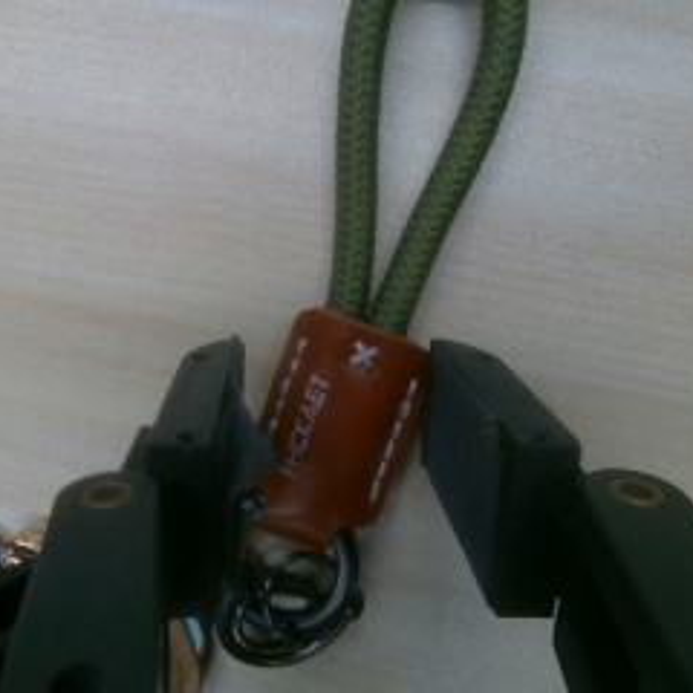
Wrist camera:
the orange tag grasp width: 0.9 in
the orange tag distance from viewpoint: 3.6 in
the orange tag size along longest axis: 1.3 in
